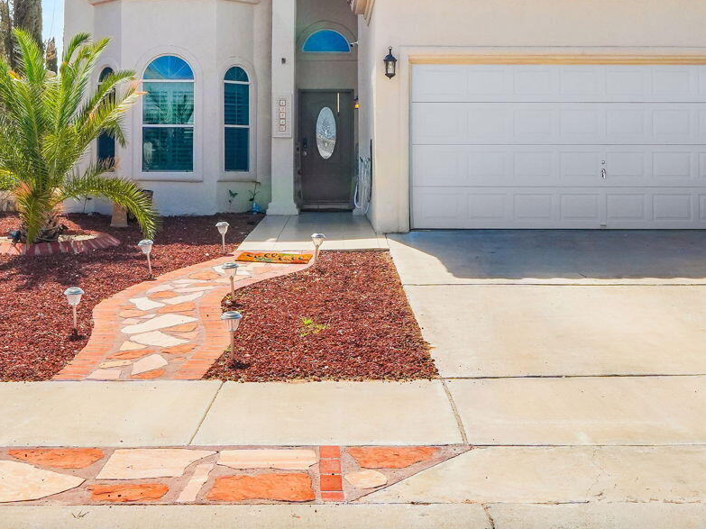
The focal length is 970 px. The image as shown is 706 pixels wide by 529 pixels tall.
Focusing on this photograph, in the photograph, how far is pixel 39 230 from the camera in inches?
493

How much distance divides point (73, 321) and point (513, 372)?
146 inches

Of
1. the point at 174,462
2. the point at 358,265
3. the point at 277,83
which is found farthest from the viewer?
the point at 277,83

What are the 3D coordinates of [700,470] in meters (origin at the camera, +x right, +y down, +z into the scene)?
(1.70, 1.00, 4.86)

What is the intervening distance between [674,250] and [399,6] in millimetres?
4917

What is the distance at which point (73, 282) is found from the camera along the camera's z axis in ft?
33.8

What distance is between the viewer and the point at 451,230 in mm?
13420

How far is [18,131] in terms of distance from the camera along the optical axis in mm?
12124

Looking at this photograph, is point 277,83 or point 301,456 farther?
point 277,83

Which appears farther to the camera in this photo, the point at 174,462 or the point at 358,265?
the point at 358,265

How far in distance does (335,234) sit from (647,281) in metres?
4.95

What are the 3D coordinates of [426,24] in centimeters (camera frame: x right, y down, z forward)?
(102, -334, 1323)

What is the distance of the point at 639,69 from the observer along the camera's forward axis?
43.7 feet

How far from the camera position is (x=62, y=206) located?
17.3m

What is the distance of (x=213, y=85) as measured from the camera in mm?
17118

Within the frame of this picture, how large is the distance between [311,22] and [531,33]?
22.6 feet

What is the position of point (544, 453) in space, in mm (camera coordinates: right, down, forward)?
(990, 968, 5128)

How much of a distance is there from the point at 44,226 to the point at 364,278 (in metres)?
4.97

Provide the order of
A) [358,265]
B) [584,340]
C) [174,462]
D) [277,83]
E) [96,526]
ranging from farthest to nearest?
[277,83]
[358,265]
[584,340]
[174,462]
[96,526]

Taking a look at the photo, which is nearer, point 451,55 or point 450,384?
point 450,384

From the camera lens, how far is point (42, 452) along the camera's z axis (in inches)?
204

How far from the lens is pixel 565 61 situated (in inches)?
524

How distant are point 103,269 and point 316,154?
8872 mm
